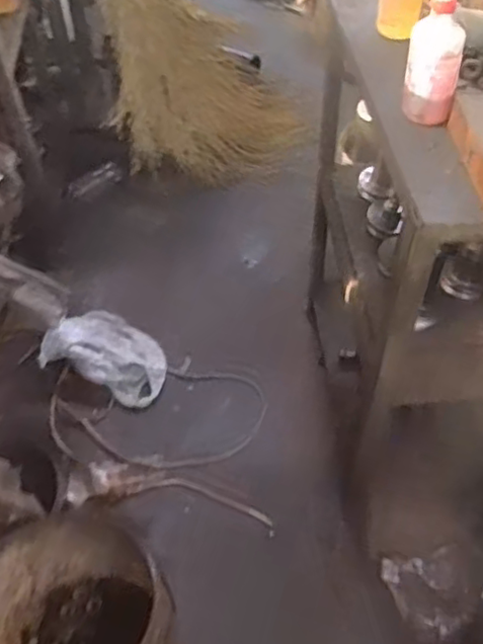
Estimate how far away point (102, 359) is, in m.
1.599
